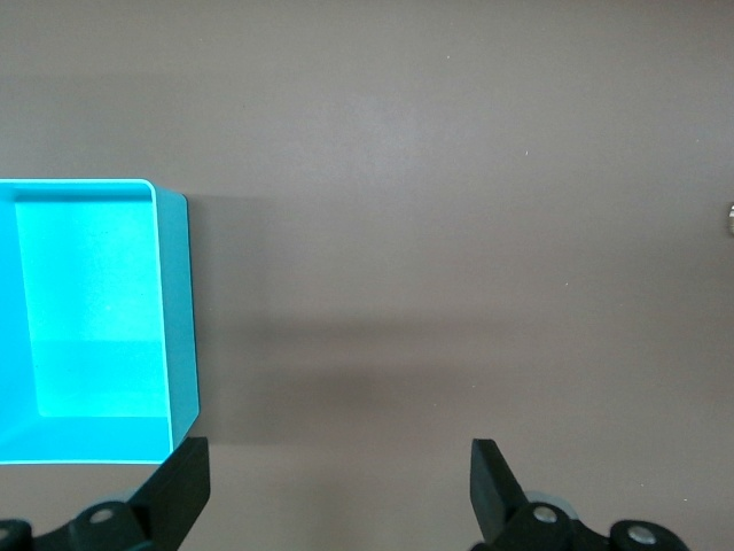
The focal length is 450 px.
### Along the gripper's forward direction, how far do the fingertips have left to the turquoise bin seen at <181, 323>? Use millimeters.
368

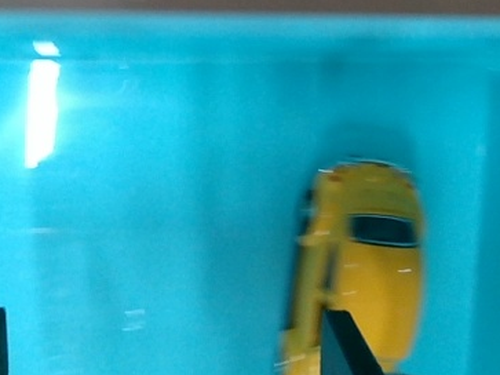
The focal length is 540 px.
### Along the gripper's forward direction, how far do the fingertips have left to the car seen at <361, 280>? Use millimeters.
26

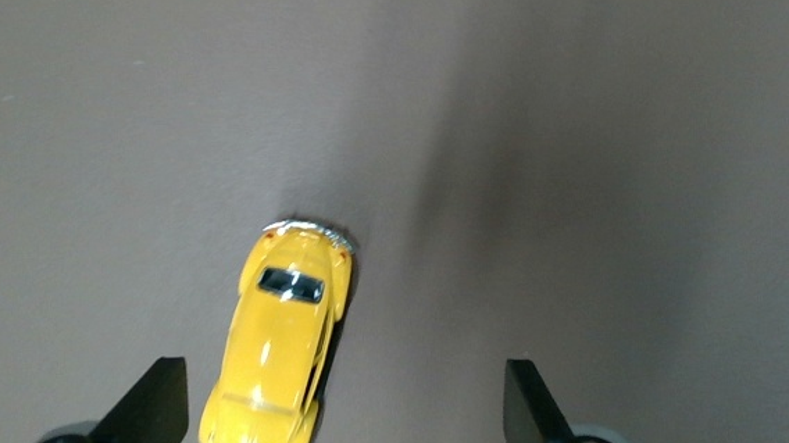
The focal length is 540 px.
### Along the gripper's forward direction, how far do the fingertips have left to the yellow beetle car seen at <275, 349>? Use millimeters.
44

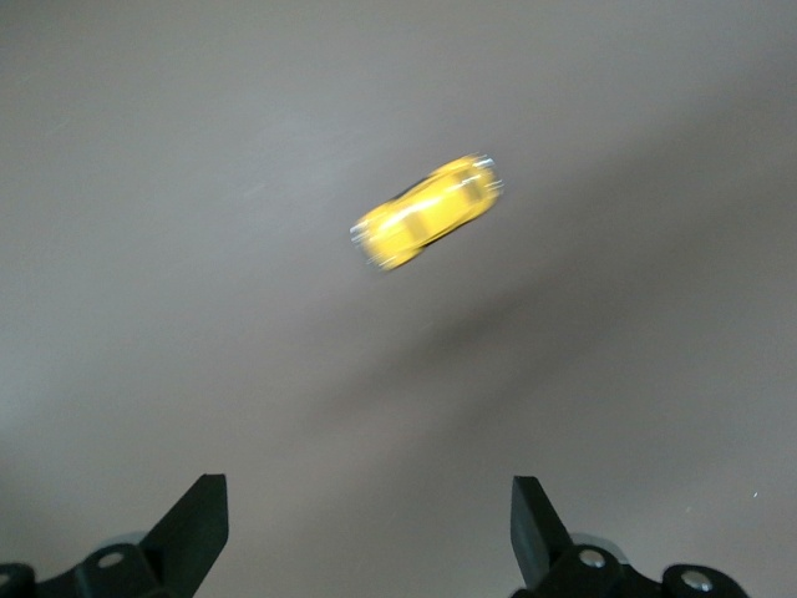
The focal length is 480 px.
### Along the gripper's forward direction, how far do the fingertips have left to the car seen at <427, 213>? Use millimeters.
211

